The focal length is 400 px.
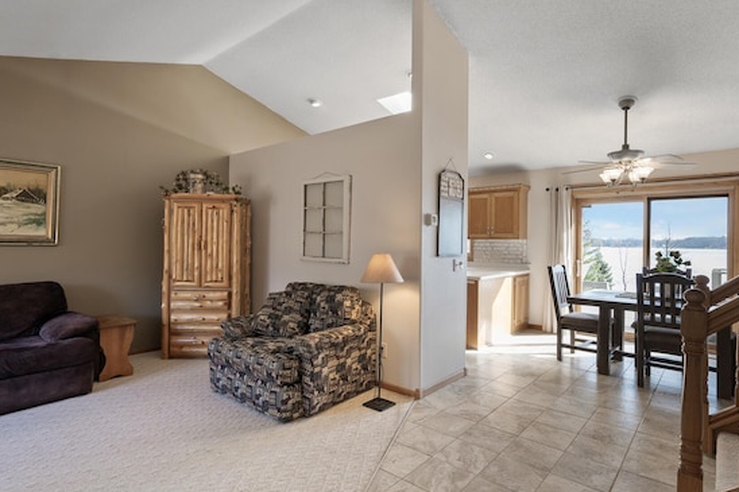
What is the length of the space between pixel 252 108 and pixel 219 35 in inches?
62.2

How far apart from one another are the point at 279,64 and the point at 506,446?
179 inches

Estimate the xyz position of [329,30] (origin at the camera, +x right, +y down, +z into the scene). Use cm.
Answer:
(-39, -215, 394)

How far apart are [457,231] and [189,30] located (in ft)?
10.7

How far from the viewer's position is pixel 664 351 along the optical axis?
3.52 meters

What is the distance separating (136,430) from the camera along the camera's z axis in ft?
9.24

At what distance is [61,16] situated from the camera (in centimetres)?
324

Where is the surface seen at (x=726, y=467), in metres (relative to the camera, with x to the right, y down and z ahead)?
(1.70, 1.05, 1.85)

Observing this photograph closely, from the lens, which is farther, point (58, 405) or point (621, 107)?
point (621, 107)

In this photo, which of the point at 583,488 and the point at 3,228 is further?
the point at 3,228

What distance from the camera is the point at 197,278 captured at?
14.9 feet

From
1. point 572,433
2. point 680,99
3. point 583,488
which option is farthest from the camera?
point 680,99

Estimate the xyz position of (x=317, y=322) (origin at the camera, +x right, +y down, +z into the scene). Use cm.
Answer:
(-47, 71, 367)

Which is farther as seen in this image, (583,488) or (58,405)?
(58,405)

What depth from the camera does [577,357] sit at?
457 cm

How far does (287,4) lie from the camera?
3.59m

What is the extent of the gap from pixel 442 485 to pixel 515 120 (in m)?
4.11

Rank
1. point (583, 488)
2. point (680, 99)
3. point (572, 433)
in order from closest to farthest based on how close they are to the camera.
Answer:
point (583, 488)
point (572, 433)
point (680, 99)

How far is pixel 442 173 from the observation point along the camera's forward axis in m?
3.49

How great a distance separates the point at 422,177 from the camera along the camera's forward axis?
3306 millimetres

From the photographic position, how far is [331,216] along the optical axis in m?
4.16

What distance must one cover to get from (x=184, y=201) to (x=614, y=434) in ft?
15.0

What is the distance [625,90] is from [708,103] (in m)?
0.88
